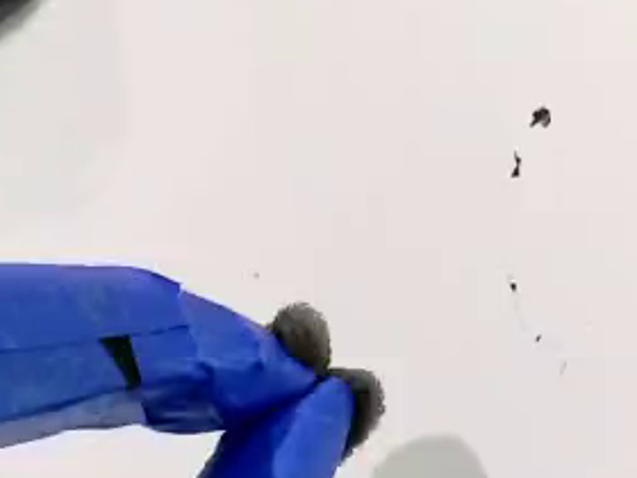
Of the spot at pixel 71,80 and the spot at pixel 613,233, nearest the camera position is the spot at pixel 613,233.
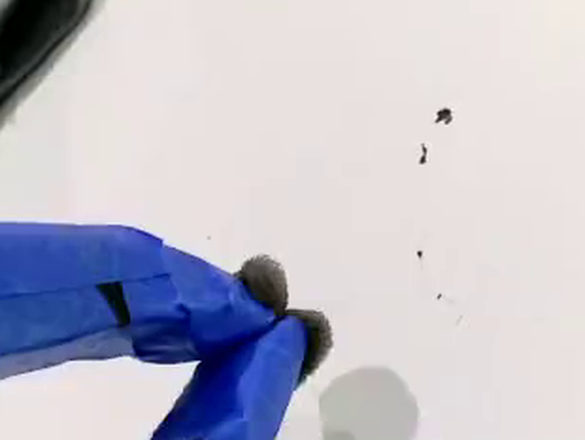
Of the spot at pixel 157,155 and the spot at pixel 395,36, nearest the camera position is the spot at pixel 395,36.
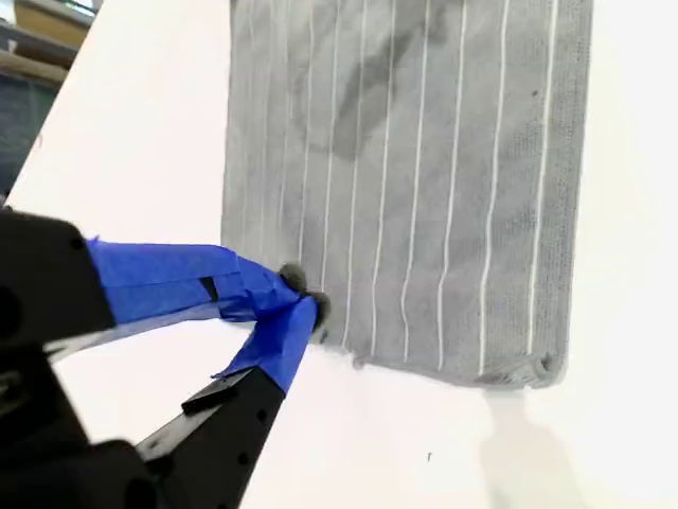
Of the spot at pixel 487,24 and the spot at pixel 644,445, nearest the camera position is the spot at pixel 644,445.
